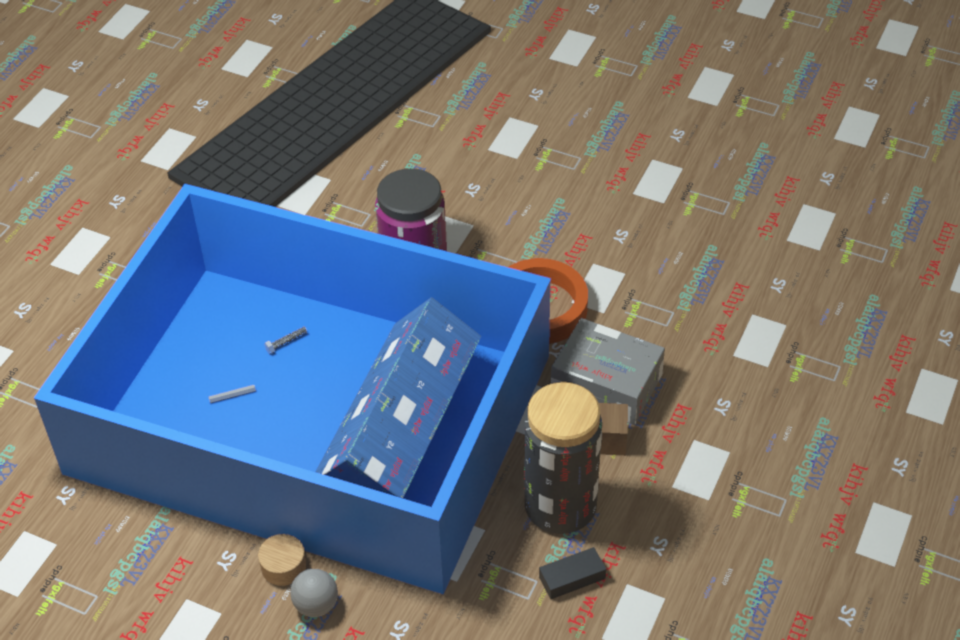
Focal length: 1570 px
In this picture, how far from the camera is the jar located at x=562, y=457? Around 4.5 ft
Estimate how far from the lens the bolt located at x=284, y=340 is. Around 5.4 ft
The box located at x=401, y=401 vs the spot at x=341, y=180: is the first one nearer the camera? Yes
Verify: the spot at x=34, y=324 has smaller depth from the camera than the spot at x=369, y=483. No
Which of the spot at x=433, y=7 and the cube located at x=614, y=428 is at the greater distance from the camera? The spot at x=433, y=7
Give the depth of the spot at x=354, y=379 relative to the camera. Around 5.3 ft
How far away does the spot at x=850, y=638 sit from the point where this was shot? Around 4.6 ft
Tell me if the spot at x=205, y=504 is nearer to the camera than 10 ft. Yes
